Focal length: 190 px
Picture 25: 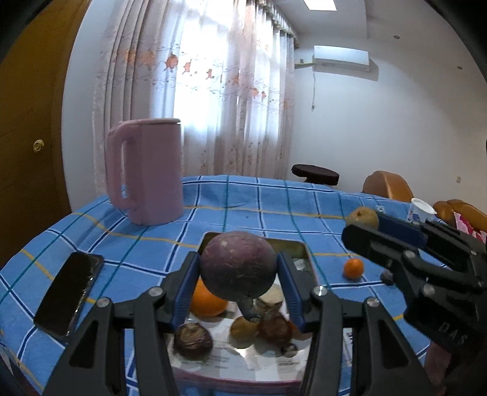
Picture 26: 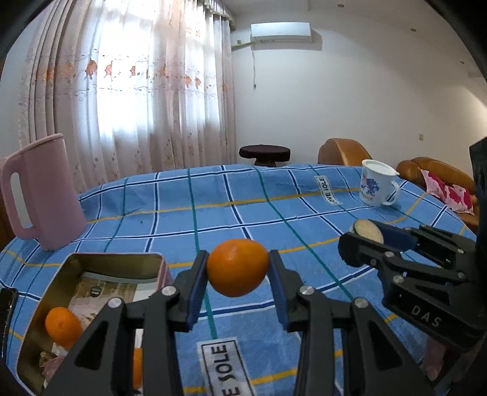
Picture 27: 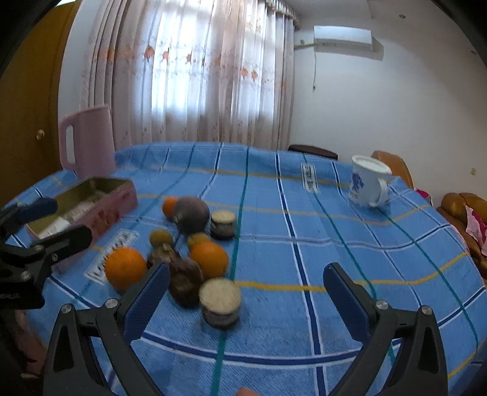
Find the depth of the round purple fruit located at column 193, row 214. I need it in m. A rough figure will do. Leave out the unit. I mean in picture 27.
0.22
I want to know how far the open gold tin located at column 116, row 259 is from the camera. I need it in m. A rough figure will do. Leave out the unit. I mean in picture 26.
0.18
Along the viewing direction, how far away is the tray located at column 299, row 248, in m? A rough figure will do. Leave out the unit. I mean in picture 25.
0.26
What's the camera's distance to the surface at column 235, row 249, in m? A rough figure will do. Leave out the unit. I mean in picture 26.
0.10
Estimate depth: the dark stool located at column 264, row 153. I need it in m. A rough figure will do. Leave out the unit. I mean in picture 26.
1.96
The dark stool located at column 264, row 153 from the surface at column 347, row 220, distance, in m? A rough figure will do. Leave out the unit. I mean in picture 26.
1.76
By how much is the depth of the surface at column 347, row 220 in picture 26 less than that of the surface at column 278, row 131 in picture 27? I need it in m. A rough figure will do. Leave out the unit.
1.89
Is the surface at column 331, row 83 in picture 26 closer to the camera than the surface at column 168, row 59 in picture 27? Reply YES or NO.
NO
